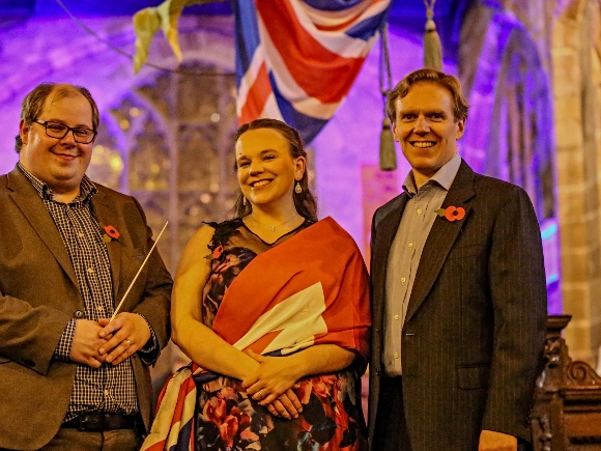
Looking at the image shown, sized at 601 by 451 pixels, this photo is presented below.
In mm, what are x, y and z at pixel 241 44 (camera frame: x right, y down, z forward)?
(-355, -1098, 6040)

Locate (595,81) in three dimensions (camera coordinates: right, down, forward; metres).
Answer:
(1.93, -0.94, 6.59)

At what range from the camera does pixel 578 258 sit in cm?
673

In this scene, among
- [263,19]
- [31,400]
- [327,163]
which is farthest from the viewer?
[327,163]

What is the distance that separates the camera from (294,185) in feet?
9.65

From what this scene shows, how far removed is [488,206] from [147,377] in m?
1.06

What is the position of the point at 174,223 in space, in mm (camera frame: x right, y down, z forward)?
(-1215, -20, 9608)

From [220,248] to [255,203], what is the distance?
0.16 meters

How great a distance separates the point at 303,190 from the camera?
296 centimetres

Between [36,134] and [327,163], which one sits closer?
[36,134]

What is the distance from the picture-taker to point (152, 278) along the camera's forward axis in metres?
2.95

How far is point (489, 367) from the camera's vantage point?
2.57 m

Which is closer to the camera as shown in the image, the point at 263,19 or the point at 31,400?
the point at 31,400

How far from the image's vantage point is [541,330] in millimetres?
2544

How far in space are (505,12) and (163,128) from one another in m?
3.55

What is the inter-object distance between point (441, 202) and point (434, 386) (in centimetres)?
51

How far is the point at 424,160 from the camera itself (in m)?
2.74

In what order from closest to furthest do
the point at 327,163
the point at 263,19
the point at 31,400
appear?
the point at 31,400
the point at 263,19
the point at 327,163

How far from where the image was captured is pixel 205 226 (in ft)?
9.58

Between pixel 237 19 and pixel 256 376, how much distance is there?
3.84 metres

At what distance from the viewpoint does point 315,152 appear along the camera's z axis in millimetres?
9639

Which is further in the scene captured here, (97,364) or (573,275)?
(573,275)

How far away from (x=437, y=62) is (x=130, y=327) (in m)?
3.54
